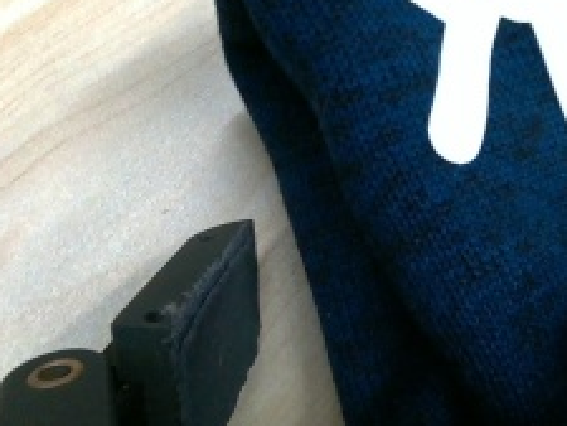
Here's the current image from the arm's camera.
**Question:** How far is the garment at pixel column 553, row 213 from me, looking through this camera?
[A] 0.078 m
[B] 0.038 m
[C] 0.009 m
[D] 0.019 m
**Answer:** [A]

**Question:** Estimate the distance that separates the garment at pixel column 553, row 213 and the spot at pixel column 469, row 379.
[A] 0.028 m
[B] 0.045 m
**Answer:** [A]

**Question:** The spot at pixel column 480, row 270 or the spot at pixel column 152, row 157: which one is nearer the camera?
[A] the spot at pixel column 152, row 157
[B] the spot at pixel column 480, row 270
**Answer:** [B]

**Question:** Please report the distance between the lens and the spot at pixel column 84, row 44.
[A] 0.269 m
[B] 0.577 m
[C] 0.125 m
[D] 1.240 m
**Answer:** [C]

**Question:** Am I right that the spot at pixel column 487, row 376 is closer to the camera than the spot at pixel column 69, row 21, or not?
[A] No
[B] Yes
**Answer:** [B]

